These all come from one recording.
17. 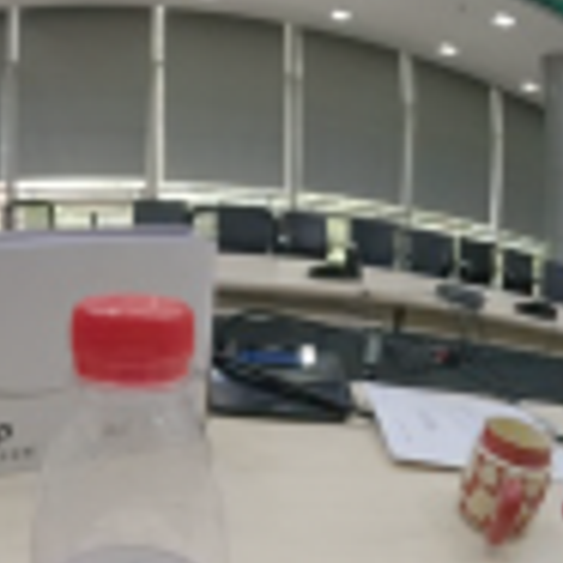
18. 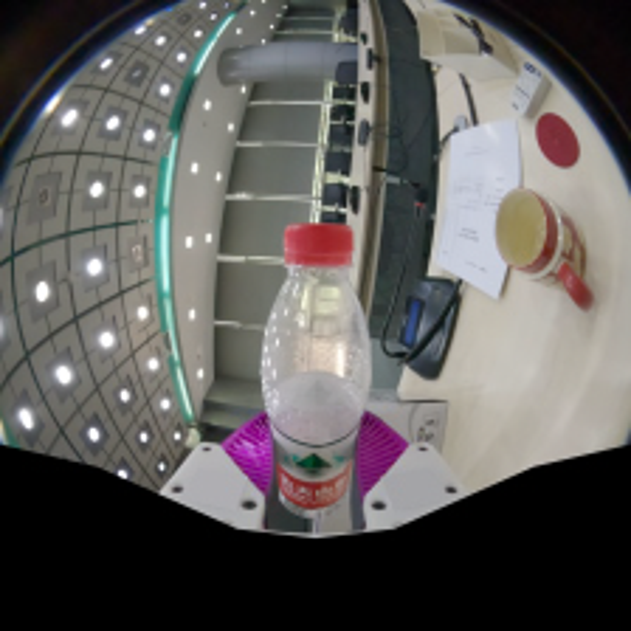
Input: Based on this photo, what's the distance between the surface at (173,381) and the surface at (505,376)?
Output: 4.05 metres
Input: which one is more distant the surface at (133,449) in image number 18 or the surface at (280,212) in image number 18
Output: The surface at (280,212) in image number 18
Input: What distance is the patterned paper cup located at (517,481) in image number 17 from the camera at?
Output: 0.42 metres
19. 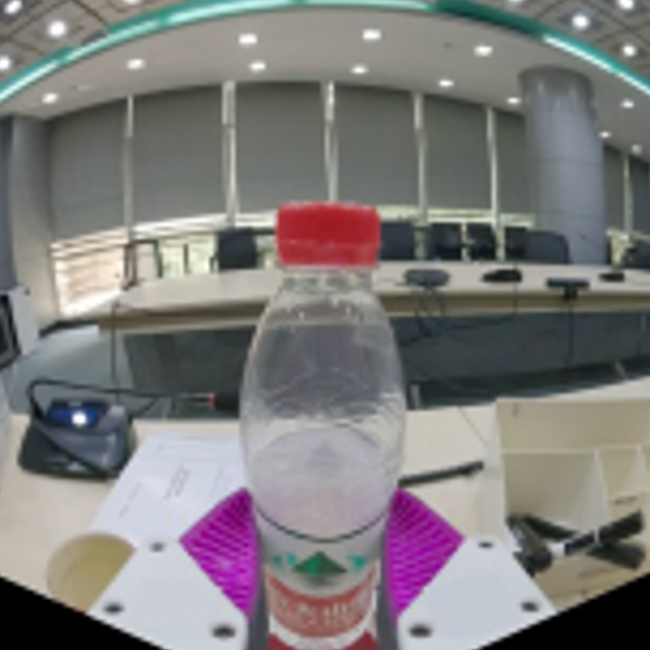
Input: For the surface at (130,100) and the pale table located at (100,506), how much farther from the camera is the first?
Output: 3.49 metres
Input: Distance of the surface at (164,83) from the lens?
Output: 3.64 metres
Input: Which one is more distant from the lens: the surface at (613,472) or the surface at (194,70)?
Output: The surface at (194,70)
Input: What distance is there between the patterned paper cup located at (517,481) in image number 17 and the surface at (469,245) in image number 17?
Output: 5.85 metres
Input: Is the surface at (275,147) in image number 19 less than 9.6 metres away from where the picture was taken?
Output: Yes
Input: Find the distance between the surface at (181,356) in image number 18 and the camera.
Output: 3.48 metres
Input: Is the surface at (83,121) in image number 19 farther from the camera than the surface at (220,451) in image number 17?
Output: Yes
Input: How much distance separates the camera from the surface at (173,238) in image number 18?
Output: 2.90 metres
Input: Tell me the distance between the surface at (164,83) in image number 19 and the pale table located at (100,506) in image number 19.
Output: 4.97 metres
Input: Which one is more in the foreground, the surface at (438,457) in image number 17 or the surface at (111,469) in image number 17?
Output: The surface at (111,469) in image number 17
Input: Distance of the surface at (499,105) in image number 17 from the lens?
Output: 6.00 metres
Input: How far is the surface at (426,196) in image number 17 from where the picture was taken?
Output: 5.89 metres
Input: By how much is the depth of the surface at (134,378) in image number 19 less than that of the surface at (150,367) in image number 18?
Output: 0.76 metres
